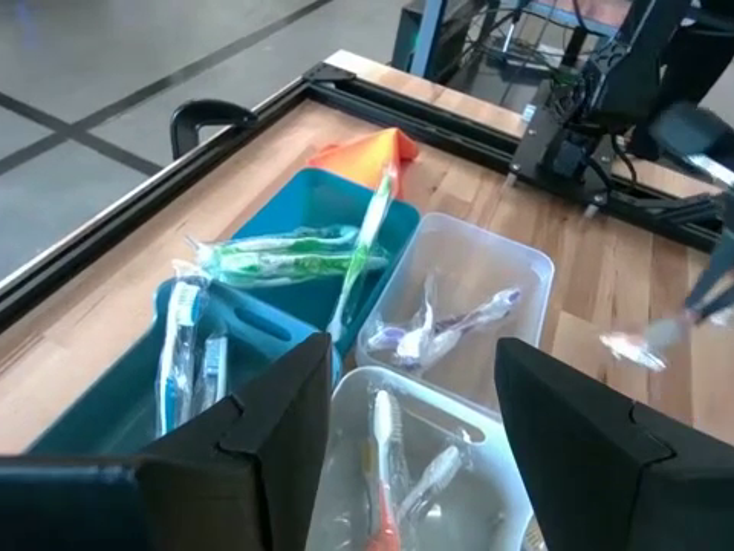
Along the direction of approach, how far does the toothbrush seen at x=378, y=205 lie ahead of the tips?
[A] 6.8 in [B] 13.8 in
B
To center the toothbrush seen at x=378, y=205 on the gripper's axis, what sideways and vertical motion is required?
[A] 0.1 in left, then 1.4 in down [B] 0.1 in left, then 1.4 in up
A
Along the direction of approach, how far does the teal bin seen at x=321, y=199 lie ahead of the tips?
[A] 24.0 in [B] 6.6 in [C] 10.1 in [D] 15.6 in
D
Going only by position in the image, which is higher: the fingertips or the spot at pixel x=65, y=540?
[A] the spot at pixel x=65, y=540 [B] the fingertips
B
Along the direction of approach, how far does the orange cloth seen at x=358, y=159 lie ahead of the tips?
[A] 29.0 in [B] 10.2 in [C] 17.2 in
C
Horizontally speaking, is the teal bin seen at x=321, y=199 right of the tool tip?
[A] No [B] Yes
A
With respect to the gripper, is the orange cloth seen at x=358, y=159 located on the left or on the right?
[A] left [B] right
A
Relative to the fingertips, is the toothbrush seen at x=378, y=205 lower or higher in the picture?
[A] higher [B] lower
A
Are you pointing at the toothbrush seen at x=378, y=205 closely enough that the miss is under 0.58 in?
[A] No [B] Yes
A
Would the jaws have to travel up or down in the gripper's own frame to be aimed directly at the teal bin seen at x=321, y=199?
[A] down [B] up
A
